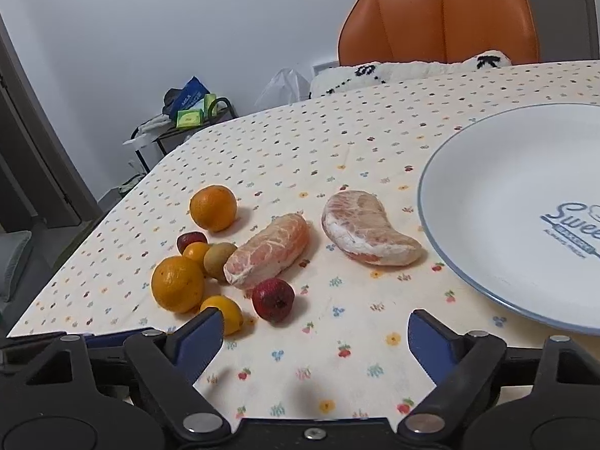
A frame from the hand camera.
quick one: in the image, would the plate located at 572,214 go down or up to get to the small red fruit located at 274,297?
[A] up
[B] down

B

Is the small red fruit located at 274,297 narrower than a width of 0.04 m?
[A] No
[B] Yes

B

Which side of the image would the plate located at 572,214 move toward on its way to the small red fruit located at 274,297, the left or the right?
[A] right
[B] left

B

